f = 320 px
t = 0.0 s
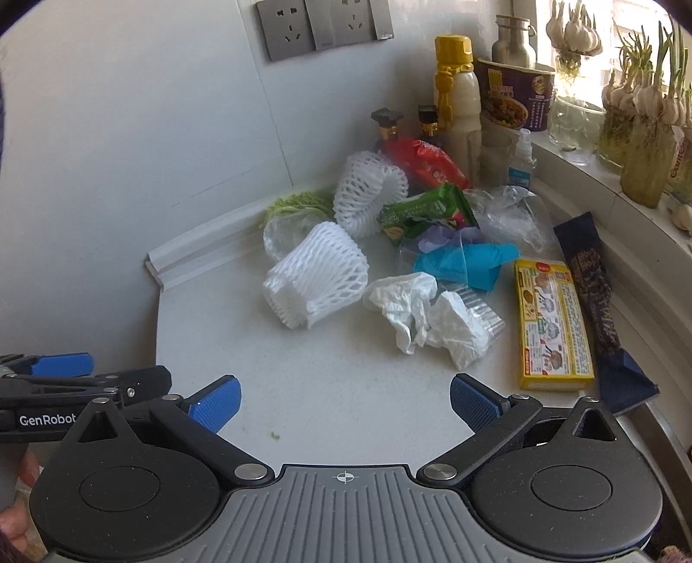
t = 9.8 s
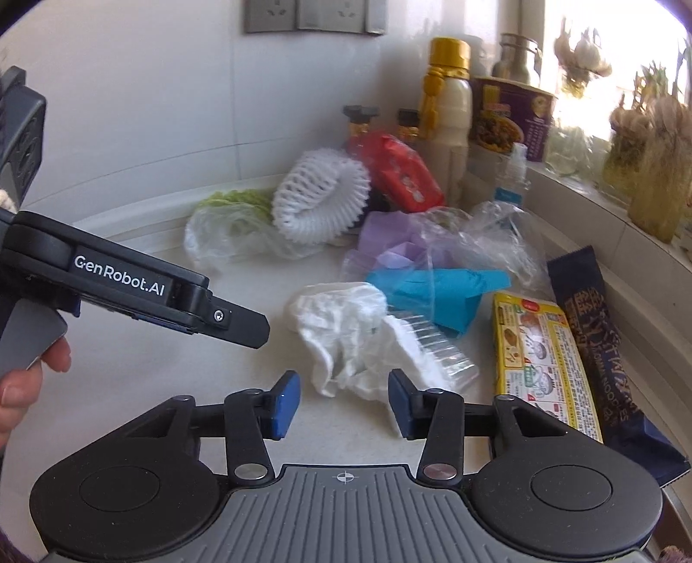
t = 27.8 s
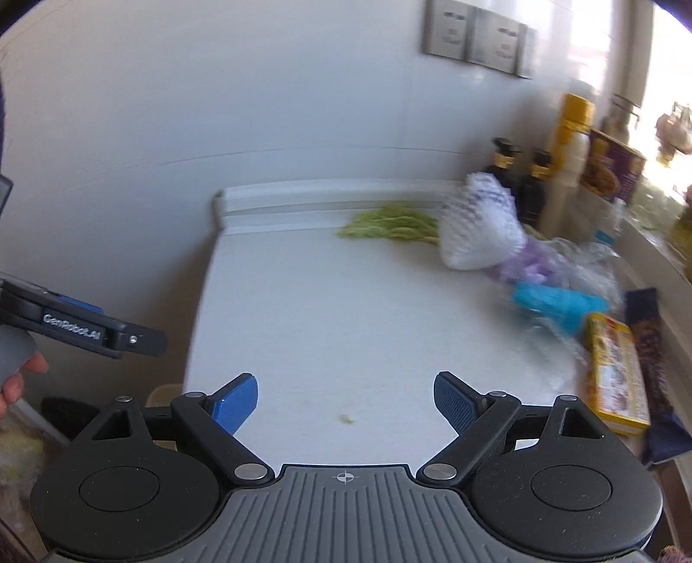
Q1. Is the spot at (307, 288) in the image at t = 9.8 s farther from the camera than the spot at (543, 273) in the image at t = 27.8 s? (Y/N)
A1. N.

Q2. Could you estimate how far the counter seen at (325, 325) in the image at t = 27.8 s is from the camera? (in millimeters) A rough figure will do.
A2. Approx. 290 mm.

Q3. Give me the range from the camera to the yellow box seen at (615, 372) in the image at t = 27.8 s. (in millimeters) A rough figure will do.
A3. Approx. 231 mm.

